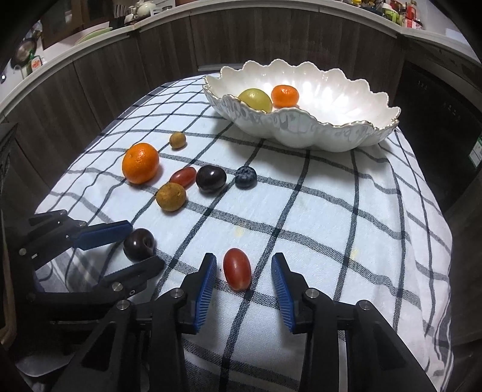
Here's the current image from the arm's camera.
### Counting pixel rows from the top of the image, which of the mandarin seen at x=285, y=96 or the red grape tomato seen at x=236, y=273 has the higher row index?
the red grape tomato

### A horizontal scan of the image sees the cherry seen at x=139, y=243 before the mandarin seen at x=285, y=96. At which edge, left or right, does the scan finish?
right

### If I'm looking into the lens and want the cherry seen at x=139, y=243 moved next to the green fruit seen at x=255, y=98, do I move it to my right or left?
left

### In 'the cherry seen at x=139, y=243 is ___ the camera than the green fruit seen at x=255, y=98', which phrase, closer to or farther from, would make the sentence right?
closer to

